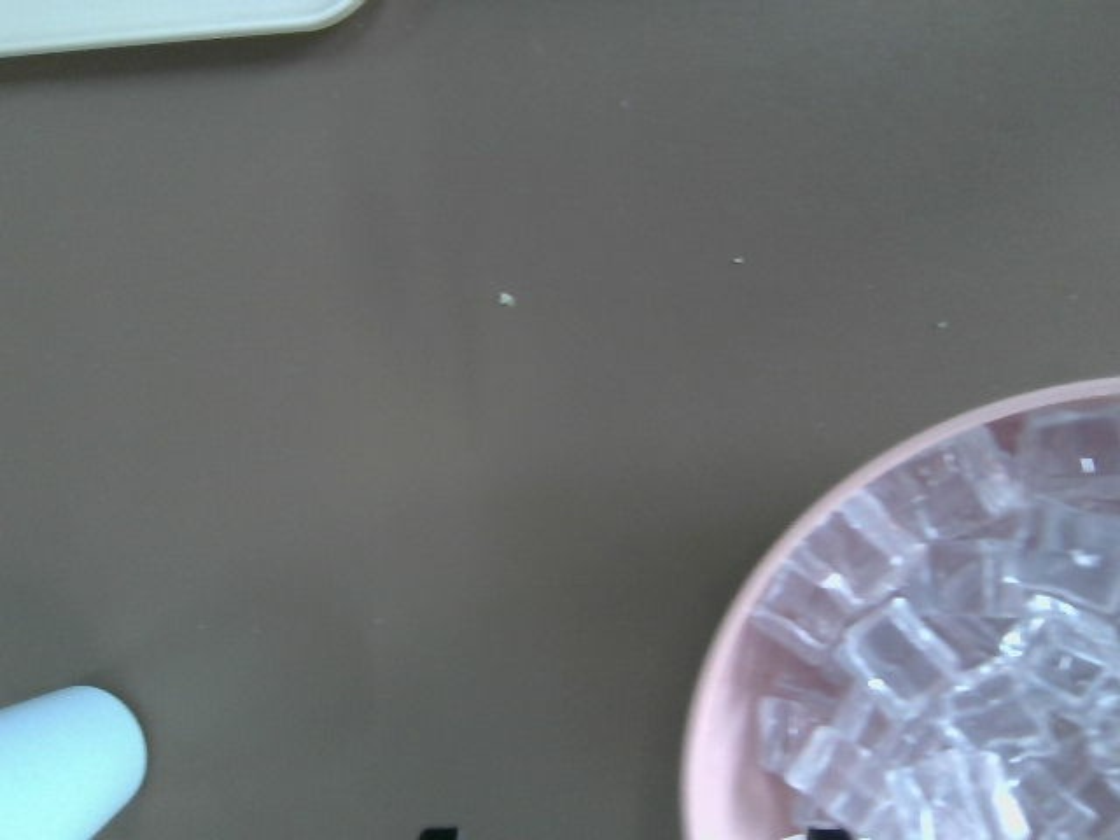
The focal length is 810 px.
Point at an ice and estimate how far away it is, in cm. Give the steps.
Position in the image: (958, 485)
Opposite edges: (895, 517), (1008, 461)
Apparent size = √((1008 − 895)² + (517 − 461)²) = 126 px
Real size ≈ 3.0 cm
Distance from the camera = focal length × real size / apparent size = 810 × 3.0 / 126 = 19.3 cm
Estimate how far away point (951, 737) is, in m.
0.216
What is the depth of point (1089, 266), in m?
0.256
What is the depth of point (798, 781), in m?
0.226
